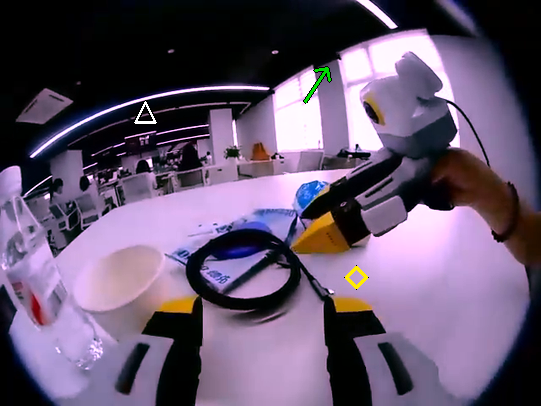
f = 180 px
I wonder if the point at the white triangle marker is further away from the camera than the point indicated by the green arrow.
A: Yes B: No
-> A: Yes
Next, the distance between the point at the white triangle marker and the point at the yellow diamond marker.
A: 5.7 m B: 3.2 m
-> A: 5.7 m
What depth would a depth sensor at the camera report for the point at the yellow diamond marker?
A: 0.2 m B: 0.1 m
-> A: 0.2 m
